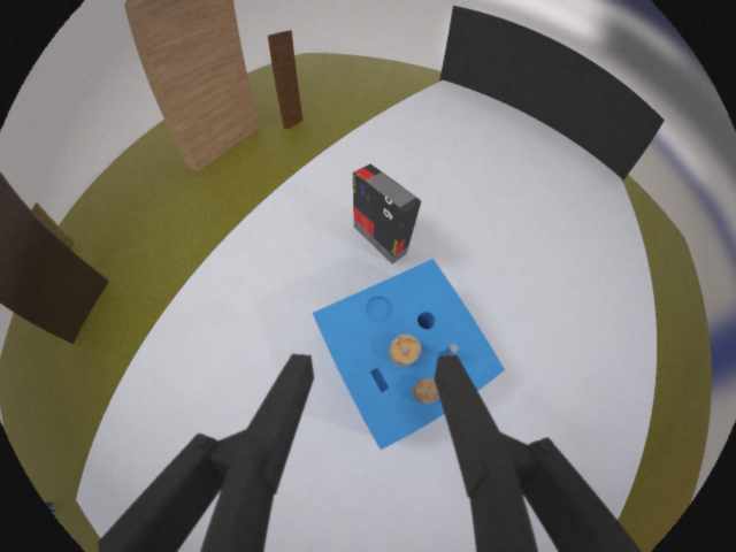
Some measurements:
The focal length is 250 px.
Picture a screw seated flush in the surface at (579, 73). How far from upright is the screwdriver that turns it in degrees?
90 deg

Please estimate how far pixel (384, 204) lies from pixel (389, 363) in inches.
5 in

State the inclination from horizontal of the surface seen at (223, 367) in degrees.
0 deg

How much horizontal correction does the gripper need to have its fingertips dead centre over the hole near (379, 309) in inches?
2 in

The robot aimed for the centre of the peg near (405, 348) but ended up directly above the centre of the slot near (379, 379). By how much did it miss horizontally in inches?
1 in

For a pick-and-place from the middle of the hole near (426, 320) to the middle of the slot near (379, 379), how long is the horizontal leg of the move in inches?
2 in

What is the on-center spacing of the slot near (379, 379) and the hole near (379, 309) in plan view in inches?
2 in

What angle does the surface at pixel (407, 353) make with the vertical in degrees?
90 deg

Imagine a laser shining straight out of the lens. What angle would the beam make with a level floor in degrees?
62 deg

